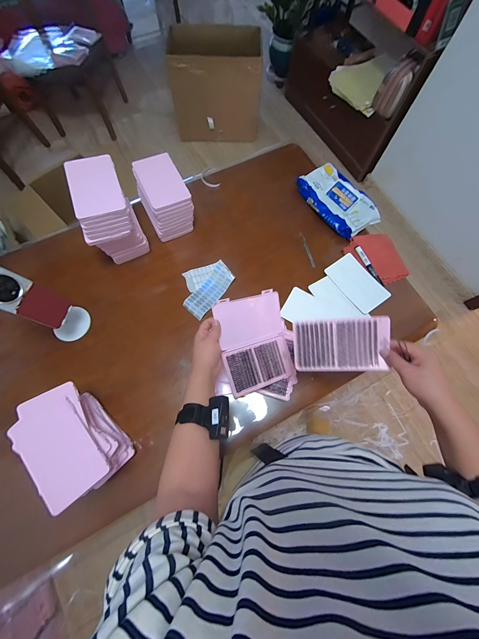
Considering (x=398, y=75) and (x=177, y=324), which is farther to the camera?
(x=398, y=75)

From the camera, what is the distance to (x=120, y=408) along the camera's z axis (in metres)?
0.682

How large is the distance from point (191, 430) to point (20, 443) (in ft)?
1.105

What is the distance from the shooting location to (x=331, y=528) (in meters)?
0.258

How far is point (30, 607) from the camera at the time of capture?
106.2 centimetres

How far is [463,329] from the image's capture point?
5.271ft

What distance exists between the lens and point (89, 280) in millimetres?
782

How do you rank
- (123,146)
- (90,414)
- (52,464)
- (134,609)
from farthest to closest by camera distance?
(123,146) > (90,414) > (52,464) > (134,609)

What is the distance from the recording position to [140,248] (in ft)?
2.485

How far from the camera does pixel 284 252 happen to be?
0.809 meters

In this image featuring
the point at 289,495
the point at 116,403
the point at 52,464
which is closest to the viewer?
the point at 289,495

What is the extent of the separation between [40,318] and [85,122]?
225.8cm

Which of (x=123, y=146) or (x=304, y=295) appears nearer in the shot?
(x=304, y=295)

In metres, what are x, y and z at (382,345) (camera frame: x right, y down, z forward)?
(0.268, 0.048, 0.494)

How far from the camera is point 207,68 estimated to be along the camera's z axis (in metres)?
1.689

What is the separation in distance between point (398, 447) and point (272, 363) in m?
1.232

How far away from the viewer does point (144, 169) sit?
28.83 inches

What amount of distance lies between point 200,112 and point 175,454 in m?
2.228

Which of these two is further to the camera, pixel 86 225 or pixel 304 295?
pixel 304 295

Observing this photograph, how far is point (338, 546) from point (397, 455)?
4.826ft

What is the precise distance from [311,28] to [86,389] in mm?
2526

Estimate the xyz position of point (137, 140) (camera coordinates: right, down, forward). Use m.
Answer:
(-0.849, -1.481, 2.195)

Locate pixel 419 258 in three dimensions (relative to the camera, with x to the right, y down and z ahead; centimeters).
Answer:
(118.6, -40.3, 174.5)
